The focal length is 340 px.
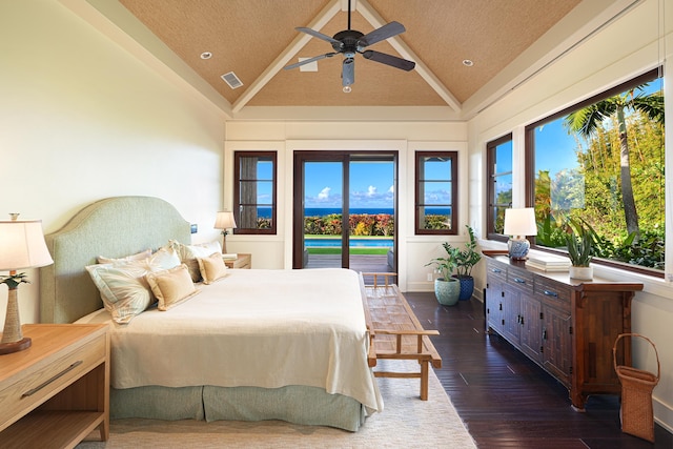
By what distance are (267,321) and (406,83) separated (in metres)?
4.35

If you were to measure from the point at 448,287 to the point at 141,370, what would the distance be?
153 inches

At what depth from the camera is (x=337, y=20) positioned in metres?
4.18

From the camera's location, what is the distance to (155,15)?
3133 millimetres

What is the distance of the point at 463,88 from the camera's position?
493 centimetres

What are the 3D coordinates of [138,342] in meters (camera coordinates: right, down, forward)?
(-1.22, 0.73, 2.09)

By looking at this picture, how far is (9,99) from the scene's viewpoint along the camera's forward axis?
204 cm

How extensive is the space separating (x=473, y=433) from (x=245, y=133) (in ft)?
16.7

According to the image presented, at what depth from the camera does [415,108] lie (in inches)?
216

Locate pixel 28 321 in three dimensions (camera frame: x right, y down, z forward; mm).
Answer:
(-1960, 617, 2158)

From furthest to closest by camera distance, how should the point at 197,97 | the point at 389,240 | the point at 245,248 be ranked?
the point at 389,240, the point at 245,248, the point at 197,97

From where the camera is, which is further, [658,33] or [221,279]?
[221,279]

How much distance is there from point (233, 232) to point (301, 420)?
13.3 feet

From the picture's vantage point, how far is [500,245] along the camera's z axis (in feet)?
15.4

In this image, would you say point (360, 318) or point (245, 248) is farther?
point (245, 248)

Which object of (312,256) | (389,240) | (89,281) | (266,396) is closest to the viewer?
(266,396)

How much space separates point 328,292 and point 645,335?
7.31ft

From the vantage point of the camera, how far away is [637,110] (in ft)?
8.46

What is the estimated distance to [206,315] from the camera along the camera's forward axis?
2.25 metres

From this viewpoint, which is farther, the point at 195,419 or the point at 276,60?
the point at 276,60

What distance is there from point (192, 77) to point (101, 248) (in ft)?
8.07

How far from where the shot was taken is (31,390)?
58.1 inches

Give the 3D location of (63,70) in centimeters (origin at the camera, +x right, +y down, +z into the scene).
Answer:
(-195, -110, 242)
